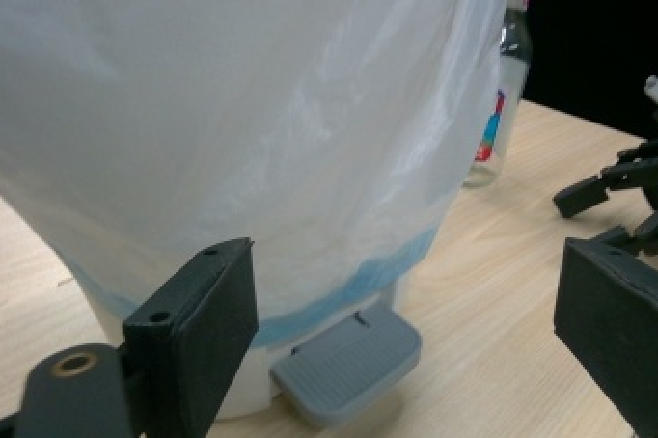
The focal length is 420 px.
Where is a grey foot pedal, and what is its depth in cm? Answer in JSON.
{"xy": [346, 367], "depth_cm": 19.2}
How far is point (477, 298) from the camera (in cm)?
28.1
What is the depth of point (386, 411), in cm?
21.1
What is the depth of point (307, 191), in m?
0.138
